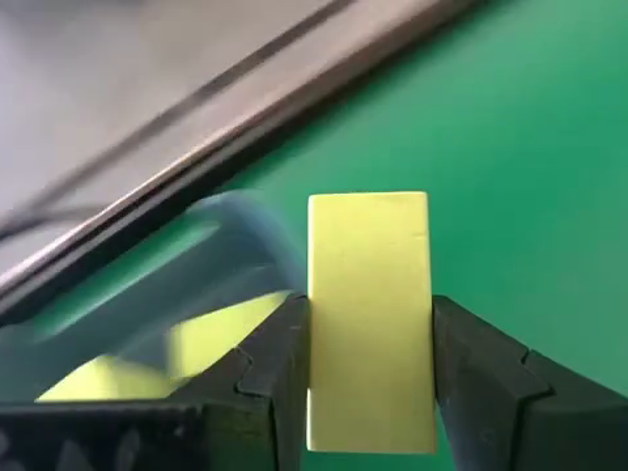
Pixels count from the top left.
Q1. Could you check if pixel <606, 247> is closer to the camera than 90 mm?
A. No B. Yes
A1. A. No

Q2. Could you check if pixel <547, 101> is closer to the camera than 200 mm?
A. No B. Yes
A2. A. No

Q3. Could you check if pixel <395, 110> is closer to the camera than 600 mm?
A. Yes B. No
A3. A. Yes

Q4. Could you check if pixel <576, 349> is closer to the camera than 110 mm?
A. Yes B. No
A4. B. No

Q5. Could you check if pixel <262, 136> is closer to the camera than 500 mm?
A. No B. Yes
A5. B. Yes

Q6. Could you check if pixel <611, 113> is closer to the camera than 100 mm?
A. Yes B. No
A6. B. No

